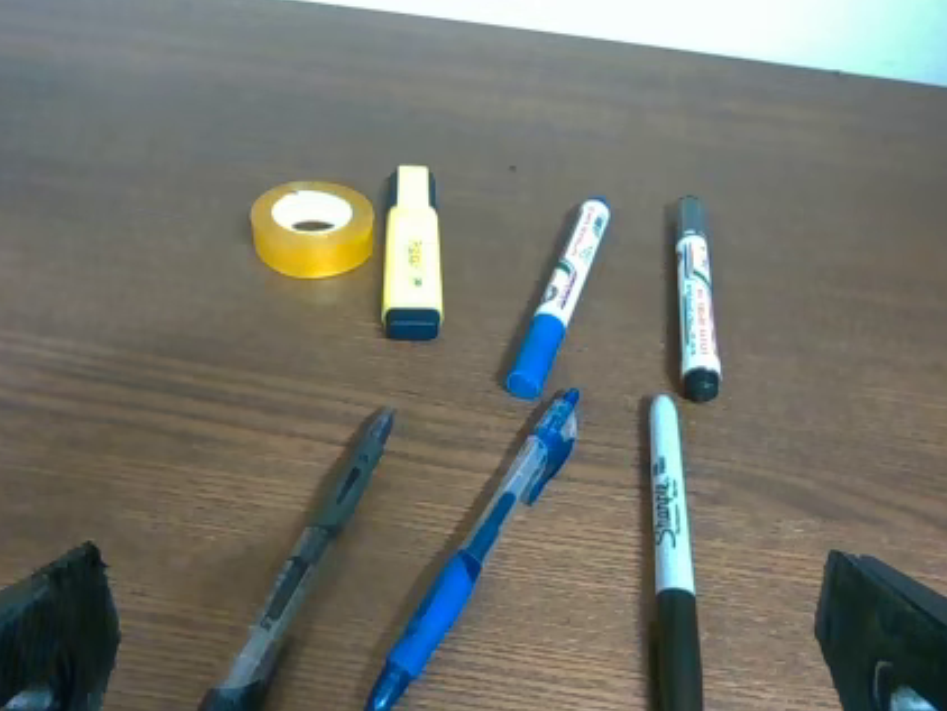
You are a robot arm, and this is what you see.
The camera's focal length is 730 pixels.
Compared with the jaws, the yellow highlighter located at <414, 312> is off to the left.
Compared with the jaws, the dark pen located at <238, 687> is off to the left.
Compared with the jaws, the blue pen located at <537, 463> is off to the right.
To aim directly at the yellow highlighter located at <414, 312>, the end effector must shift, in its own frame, down.
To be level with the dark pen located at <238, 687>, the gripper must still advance 7cm.
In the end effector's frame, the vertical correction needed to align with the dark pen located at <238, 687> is 10cm down.
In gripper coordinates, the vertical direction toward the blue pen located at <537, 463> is down.
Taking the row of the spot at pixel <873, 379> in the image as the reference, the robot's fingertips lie below it.
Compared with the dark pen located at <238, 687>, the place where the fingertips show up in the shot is higher.
